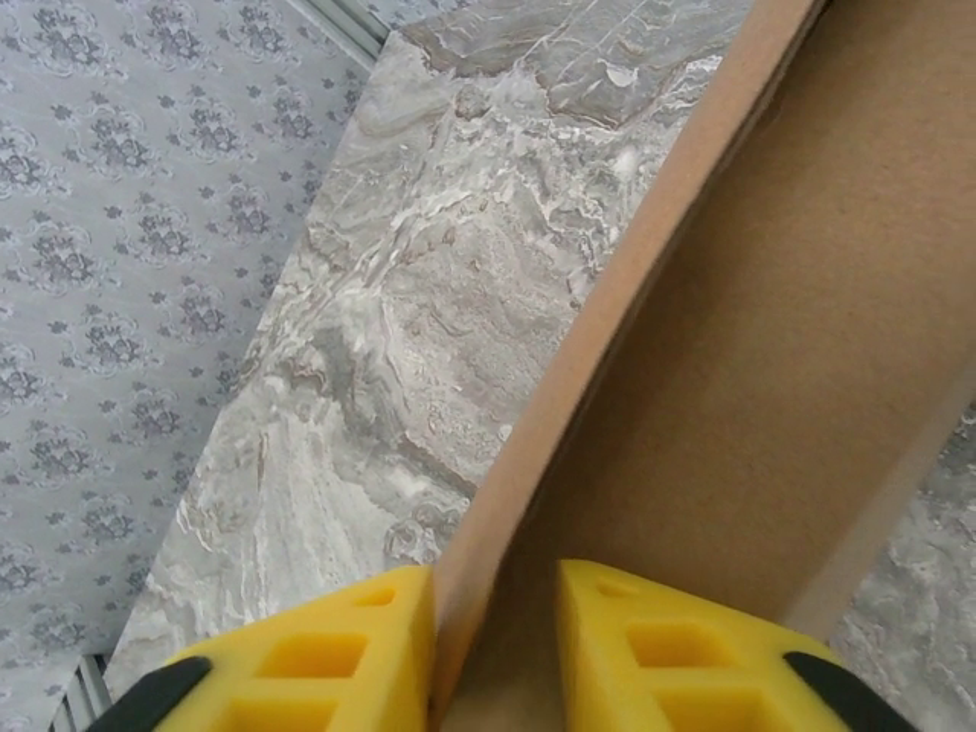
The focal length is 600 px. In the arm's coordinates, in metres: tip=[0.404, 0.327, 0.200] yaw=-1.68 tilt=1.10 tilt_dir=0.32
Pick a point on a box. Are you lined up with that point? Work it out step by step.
Box: at (757, 385)
Going straight down, the gripper lands at: (496, 592)
Offset right in the image ≈ 0.042 m
Offset up in the image ≈ 0.026 m
Image right, in the arm's axes = (cos(yaw), sin(yaw)) = (cos(-1.68), sin(-1.68)) = (-0.109, -0.994)
Image up, in the arm's axes = (-sin(yaw), cos(yaw)) = (0.994, -0.109)
Move = offset right · image right + offset up · image up = 0.042 · (-0.109, -0.994) + 0.026 · (0.994, -0.109) = (0.021, -0.045) m
Target = tip + move = (0.404, 0.327) + (0.021, -0.045) = (0.425, 0.282) m
Length of the move = √(0.021² + (-0.045)²) = 0.050 m
Lined up (within 0.02 m)? 0.050 ≥ 0.02, so no
